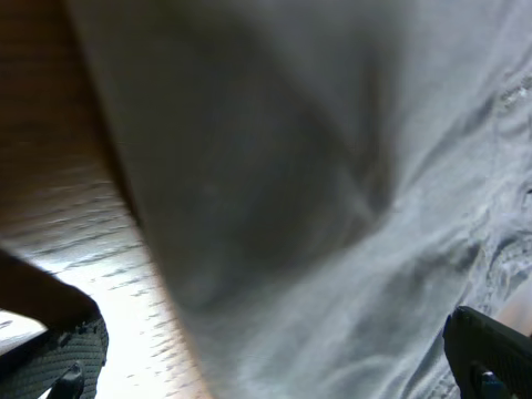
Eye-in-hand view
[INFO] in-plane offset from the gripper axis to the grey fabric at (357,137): right by 0.031 meters, then up by 0.034 meters
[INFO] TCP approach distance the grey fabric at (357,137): 0.061 meters
